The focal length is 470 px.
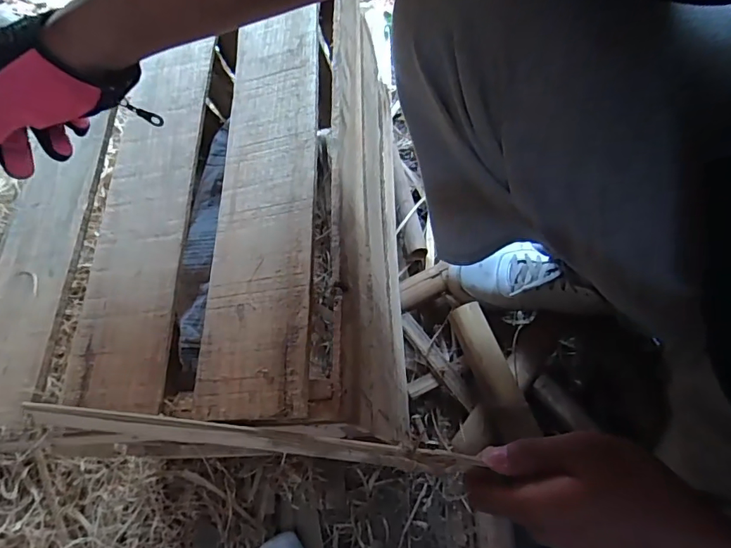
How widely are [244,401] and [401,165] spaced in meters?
0.622

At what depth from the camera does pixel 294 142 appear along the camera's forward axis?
437 mm

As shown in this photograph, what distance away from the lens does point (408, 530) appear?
65.0 centimetres

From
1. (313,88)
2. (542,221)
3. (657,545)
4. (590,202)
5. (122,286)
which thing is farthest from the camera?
(313,88)

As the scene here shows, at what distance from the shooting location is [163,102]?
19.70 inches

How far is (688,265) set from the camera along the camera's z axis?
1.122 feet

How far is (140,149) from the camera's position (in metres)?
0.482

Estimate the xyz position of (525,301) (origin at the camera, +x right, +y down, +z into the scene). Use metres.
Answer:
(0.215, 0.037, 0.631)

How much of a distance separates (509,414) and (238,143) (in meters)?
0.454

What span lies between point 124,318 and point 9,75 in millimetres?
196

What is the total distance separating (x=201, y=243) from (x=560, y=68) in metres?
0.518

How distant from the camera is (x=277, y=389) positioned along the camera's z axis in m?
0.344

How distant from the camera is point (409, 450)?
0.325 m

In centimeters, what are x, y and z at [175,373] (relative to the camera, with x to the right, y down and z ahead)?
(-27.1, 14.2, 66.9)

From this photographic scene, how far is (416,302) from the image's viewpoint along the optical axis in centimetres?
71.8

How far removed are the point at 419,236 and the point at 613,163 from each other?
0.473 meters

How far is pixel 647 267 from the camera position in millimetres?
356

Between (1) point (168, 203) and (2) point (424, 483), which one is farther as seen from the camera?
(2) point (424, 483)

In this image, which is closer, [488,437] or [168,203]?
[168,203]

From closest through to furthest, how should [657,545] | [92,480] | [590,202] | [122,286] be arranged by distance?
[657,545] < [590,202] < [122,286] < [92,480]

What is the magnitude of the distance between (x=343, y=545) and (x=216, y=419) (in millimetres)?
406

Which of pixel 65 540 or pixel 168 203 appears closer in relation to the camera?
pixel 168 203

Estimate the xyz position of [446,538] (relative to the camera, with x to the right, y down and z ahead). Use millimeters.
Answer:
(107, 348, 618)
